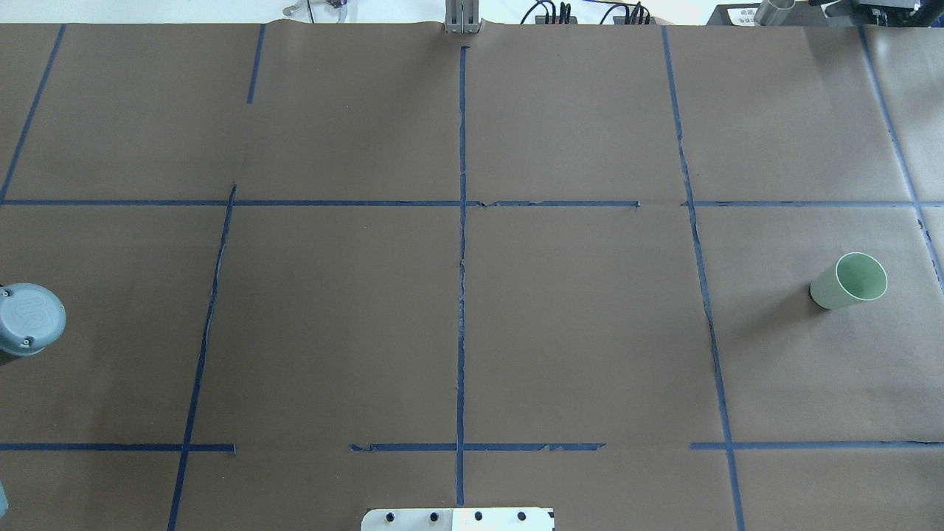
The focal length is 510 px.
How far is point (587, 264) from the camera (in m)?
0.858
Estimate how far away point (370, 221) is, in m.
0.888
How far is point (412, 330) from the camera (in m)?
0.818
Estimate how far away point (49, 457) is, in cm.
74.0
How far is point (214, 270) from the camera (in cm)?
85.1
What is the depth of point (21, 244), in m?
0.858
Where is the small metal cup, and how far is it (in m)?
(770, 12), 1.075 m
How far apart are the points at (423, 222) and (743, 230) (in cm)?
55.4
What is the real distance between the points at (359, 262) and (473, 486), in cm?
39.5
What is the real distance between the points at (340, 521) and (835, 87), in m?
1.159
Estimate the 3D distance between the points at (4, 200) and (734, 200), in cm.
127.5
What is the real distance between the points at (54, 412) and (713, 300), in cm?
103.3
